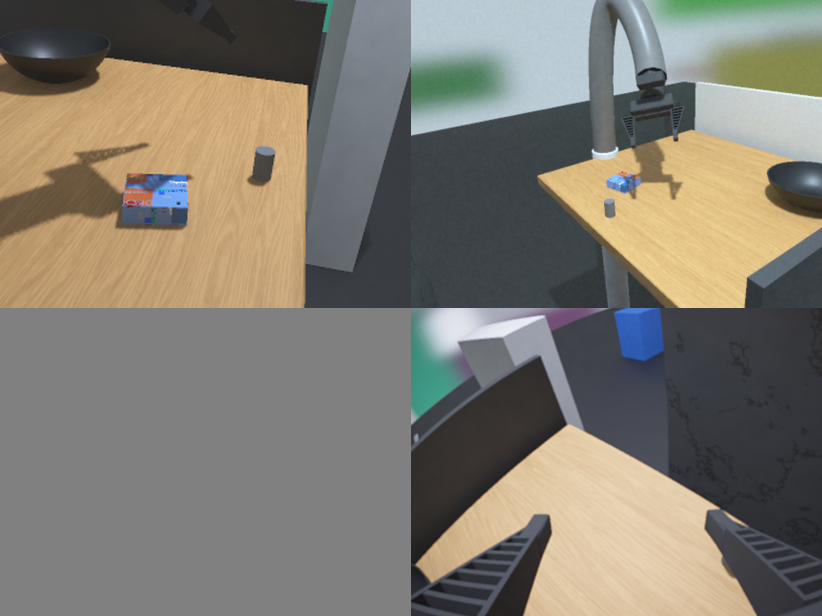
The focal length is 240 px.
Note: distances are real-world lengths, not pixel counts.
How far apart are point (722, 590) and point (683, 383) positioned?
1.834 ft

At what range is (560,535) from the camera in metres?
0.311

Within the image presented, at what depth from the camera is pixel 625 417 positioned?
1773mm

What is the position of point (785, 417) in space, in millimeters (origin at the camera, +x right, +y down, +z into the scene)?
(392, -118, 463)

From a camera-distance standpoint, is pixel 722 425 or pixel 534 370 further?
pixel 722 425

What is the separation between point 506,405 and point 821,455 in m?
0.683

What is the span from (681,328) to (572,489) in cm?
46.8

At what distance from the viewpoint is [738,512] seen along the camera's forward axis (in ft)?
2.613

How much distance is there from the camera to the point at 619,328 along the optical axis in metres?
2.315

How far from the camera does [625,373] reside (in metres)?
2.278

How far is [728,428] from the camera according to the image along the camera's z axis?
0.623 metres

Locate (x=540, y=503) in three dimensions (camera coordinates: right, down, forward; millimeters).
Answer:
(-116, 61, 355)

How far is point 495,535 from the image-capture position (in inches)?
12.87

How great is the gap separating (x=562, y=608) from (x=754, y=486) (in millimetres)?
662

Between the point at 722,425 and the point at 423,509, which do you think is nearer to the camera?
the point at 423,509

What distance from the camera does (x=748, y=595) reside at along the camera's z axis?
0.072 m

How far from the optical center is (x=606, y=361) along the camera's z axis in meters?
2.562

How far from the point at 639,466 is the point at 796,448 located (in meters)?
0.426

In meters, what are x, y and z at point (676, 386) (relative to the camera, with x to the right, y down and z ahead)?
(0.172, -0.223, 0.669)

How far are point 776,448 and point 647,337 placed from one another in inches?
84.74
